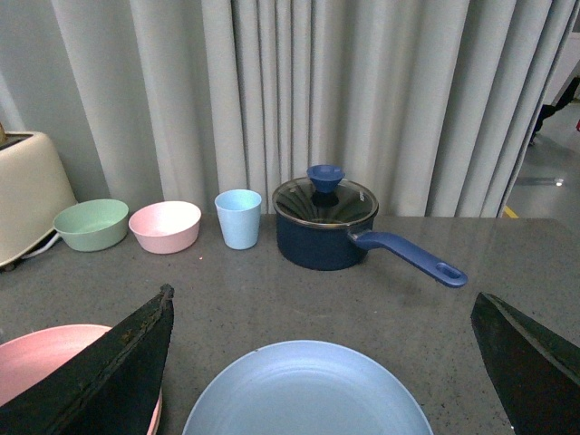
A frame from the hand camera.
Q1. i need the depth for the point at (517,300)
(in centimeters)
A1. approximately 51.7 centimeters

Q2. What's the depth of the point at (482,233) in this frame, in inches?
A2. approximately 26.8 inches

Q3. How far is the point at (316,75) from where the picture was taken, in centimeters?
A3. approximately 58.9 centimeters

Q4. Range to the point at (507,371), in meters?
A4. approximately 0.085 meters

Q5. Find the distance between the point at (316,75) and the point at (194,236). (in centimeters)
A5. approximately 33.9 centimeters

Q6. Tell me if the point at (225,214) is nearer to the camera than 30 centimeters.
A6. no

